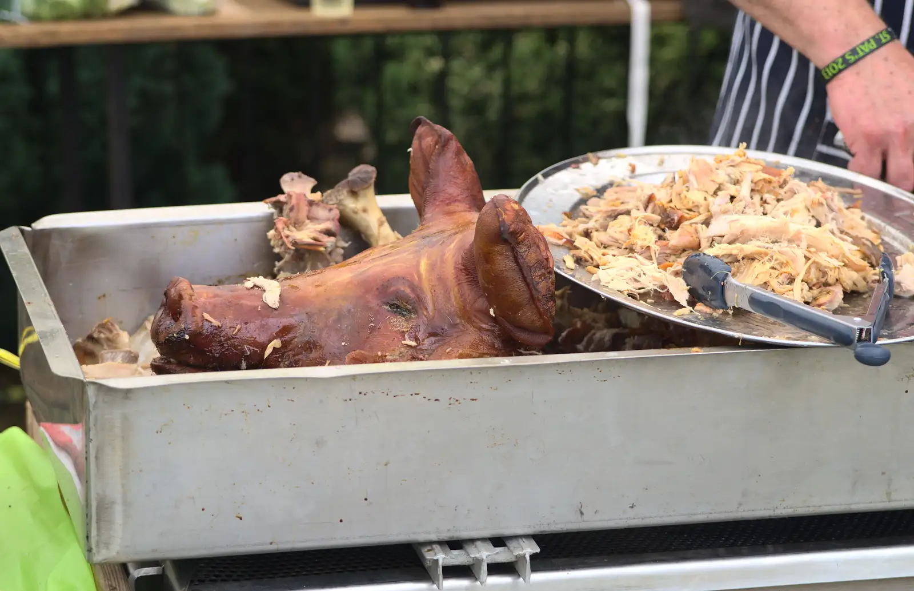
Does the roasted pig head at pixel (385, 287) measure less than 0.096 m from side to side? nope
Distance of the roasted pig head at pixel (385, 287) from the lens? about 131.7 cm
